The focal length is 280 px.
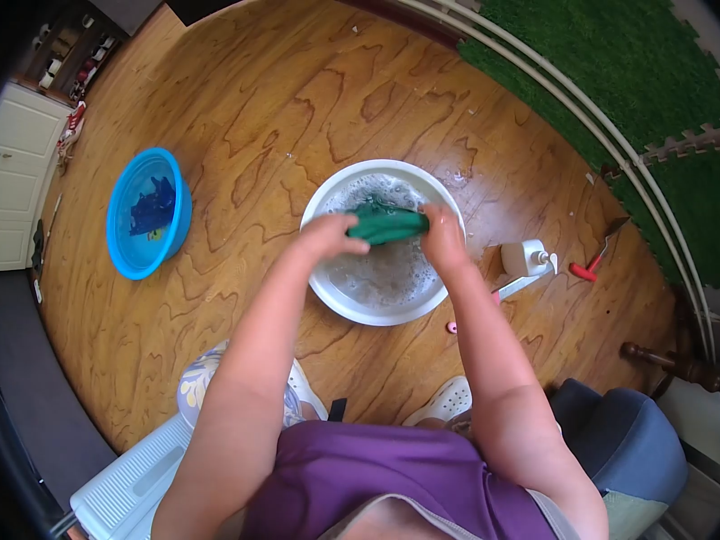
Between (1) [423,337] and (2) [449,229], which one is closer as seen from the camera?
(2) [449,229]

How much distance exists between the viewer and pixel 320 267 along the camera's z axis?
1.924 ft

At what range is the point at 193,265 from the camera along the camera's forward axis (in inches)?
27.82

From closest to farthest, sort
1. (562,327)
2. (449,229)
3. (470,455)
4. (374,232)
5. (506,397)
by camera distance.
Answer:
(470,455)
(506,397)
(449,229)
(374,232)
(562,327)

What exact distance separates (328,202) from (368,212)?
0.294 feet

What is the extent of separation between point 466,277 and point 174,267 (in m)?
0.807

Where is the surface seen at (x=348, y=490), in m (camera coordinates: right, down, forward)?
(-0.014, 0.187, 0.178)

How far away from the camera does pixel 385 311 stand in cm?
54.5

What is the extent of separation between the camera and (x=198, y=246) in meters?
0.702

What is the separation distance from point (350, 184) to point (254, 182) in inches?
11.23

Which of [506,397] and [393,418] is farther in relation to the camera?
[393,418]

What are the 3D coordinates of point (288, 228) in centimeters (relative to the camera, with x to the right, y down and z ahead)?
(-18.1, -10.4, 67.3)

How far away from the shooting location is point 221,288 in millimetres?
692

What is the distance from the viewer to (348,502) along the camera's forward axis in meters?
0.166

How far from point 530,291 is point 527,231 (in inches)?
6.53

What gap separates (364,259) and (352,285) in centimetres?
6.3

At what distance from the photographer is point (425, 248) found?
0.416 m

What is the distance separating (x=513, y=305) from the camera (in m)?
0.648

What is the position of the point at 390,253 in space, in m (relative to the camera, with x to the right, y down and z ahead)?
(0.065, -0.034, 0.589)

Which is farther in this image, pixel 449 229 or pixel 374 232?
pixel 374 232

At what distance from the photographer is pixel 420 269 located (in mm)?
594

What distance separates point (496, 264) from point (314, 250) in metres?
0.498

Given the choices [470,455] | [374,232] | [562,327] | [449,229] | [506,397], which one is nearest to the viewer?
[470,455]
